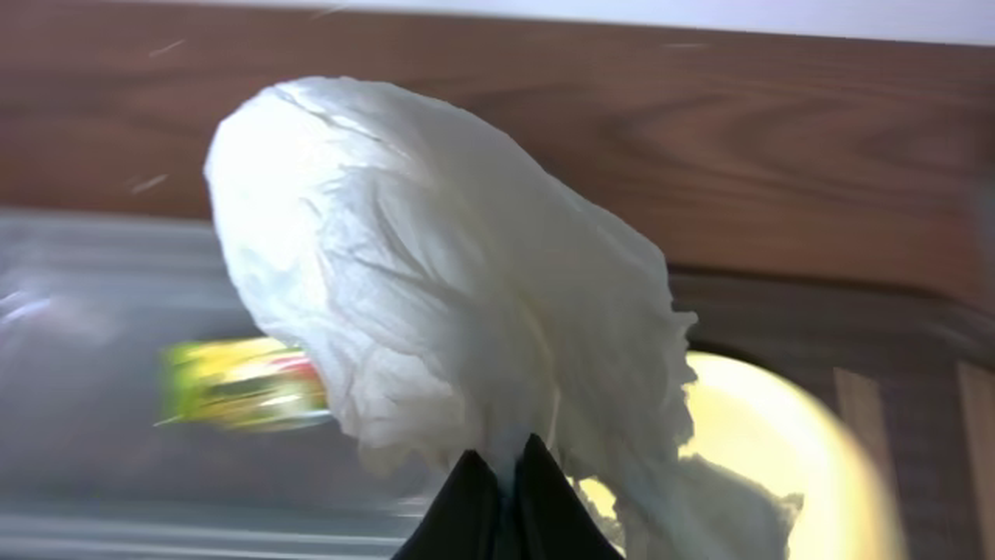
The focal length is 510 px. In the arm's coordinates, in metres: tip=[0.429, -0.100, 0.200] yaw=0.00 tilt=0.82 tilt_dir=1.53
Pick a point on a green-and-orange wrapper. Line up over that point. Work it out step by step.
Green-and-orange wrapper: at (241, 386)
Going straight down, the gripper lands at: (482, 469)
Offset right in the image ≈ -0.138 m
Offset up in the image ≈ 0.042 m
Image right, in the arm's axes = (cos(yaw), sin(yaw)) = (cos(0.00), sin(0.00)) = (1.000, 0.000)
Image up, in the arm's axes = (-sin(yaw), cos(yaw)) = (0.000, 1.000)
Move = offset right × image right + offset up × image up = -0.138 × (1.000, 0.000) + 0.042 × (0.000, 1.000) = (-0.138, 0.042) m
New position = tip + move = (0.429, -0.100) + (-0.138, 0.042) = (0.291, -0.058) m
Length of the move = √((-0.138)² + 0.042²) = 0.144 m
Lined up before the move (within 0.02 m)? 0.144 ≥ 0.02, so no
